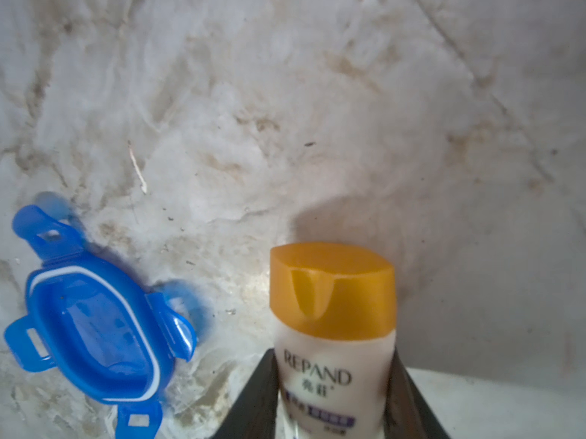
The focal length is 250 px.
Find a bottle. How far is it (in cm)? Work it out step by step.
Location: (321, 373)
Edge pixels: (274, 343), (394, 343)
Apparent span = 394 - 274 = 120 px
Real span ~ 3.5 cm
Depth = focal length * real span / apparent span = 250 * 3.5 / 120 = 7.3 cm
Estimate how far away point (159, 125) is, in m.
0.093
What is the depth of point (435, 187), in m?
0.076
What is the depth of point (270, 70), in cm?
7.8
